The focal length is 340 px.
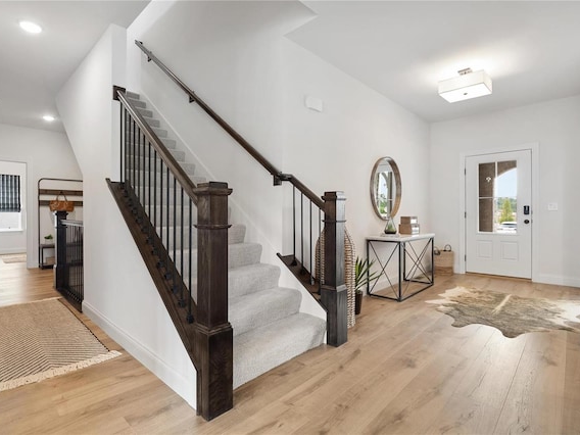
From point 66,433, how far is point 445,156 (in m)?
5.80

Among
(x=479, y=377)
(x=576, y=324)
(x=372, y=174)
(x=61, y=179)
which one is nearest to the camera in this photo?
(x=479, y=377)

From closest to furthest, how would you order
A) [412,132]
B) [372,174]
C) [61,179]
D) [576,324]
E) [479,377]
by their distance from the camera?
[479,377]
[576,324]
[372,174]
[412,132]
[61,179]

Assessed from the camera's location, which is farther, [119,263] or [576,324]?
[576,324]

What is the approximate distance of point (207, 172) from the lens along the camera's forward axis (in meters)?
3.61

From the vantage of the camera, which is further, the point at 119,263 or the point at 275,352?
the point at 119,263

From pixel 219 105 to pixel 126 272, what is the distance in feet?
6.04

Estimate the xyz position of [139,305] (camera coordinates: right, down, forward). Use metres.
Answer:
(-1.04, 0.61, 2.31)

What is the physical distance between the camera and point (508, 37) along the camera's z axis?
10.1ft

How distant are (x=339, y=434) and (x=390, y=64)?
3.40 meters

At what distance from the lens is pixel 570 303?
3757 mm

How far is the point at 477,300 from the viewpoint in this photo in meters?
3.85

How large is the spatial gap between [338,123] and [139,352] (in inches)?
112

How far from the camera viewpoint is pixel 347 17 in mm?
2734

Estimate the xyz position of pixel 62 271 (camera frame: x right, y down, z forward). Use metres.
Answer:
(-2.89, 0.68, 4.23)

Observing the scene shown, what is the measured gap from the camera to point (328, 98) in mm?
3557

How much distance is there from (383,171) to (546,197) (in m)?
2.32

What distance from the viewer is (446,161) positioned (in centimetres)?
564

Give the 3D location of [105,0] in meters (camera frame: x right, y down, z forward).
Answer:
(-1.50, -1.76, 2.71)

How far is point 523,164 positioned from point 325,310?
4.14 meters

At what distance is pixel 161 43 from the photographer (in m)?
3.34

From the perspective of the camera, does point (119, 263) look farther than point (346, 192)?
No

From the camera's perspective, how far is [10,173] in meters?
8.71
